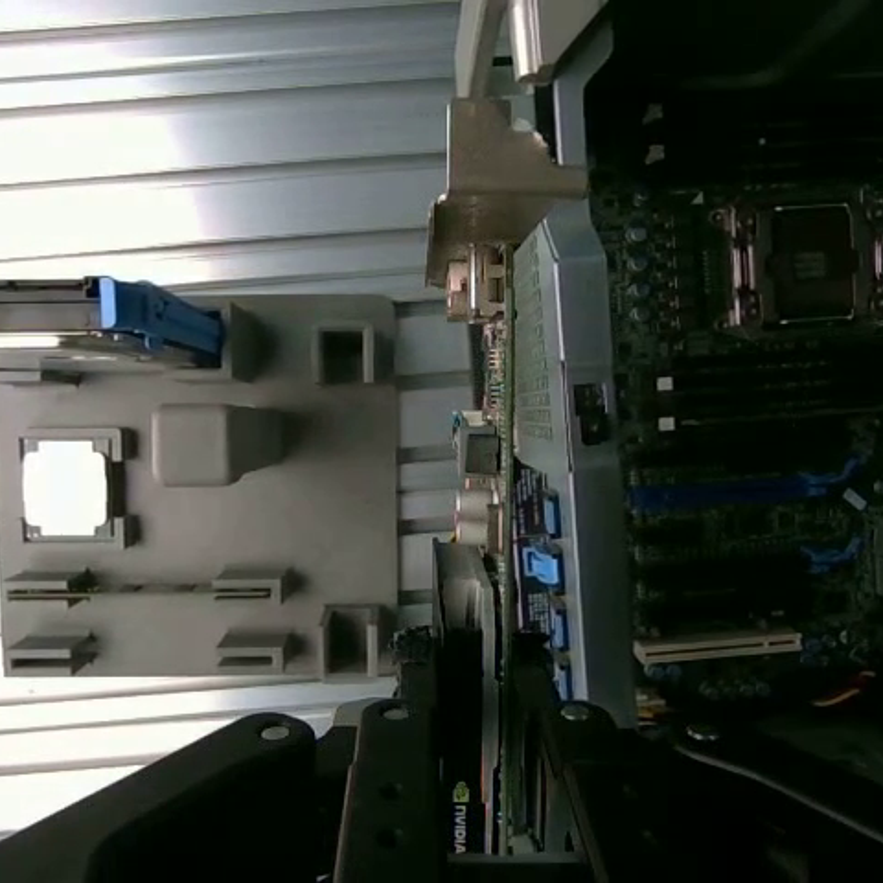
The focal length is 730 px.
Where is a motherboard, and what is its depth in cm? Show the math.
Pixel: (814, 249)
Endpoints: (806, 94), (806, 699)
Size in the image = 699 − 94 = 605 px
True size ≈ 31.8 cm
Depth = focal length × true size ÷ size in the image = 730 × 31.8 ÷ 605 = 38.4 cm
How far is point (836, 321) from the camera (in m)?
0.378
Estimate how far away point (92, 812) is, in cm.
8.1
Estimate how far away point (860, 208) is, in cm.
37.5
